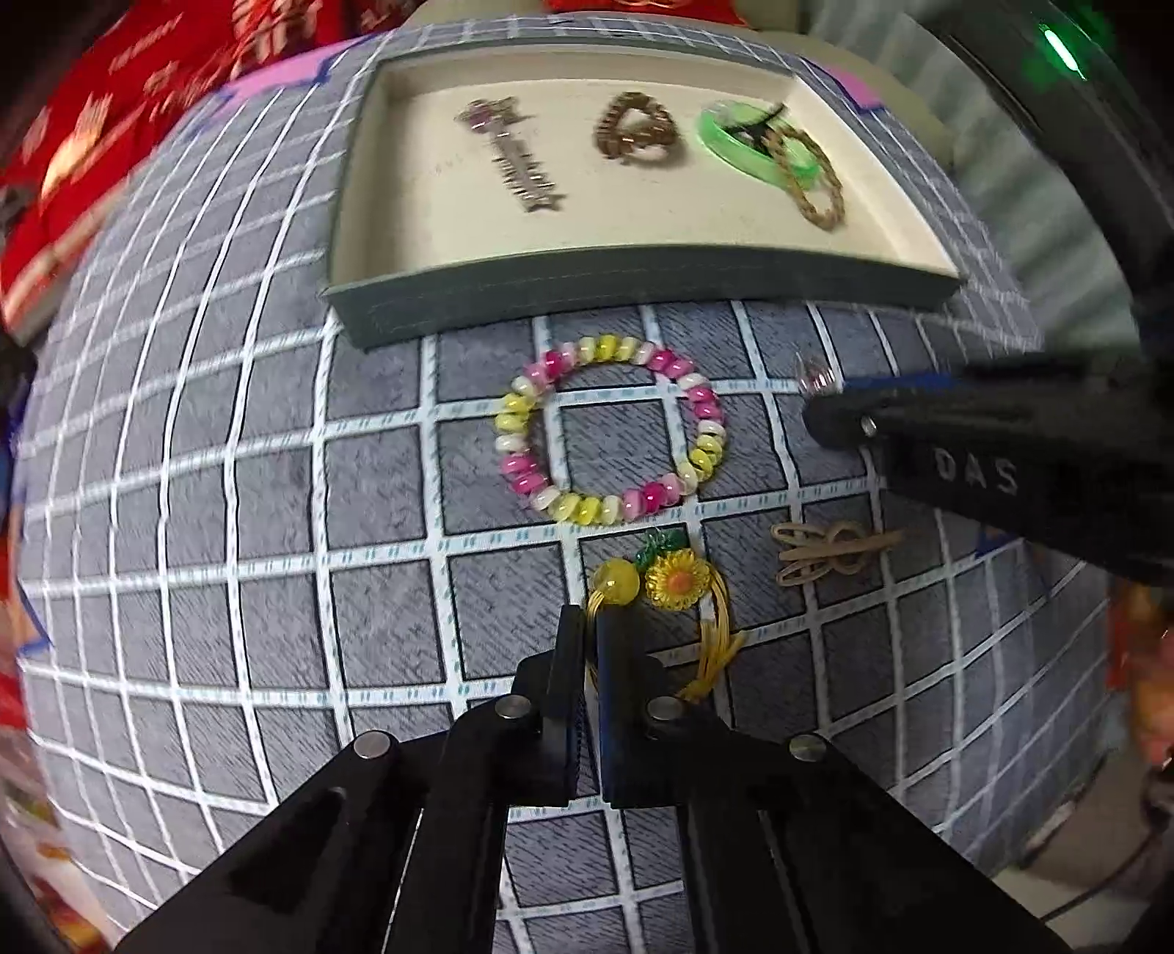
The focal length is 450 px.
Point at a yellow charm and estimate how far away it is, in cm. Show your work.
Location: (617, 581)
Endpoints: (600, 565), (634, 598)
Apparent span = √((634 - 600)² + (598 - 565)²) = 47 px
Actual span ≈ 1.4 cm
Depth = focal length · actual span / apparent span = 450 · 1.4 / 47 = 13.4 cm
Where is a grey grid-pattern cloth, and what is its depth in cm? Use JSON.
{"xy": [279, 551], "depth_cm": 12.5}
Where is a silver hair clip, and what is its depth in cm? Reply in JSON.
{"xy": [491, 117], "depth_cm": 17.4}
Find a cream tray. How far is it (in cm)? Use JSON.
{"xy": [434, 246], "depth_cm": 15.3}
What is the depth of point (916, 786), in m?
0.14
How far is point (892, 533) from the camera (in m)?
0.16
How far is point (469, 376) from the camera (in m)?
0.15
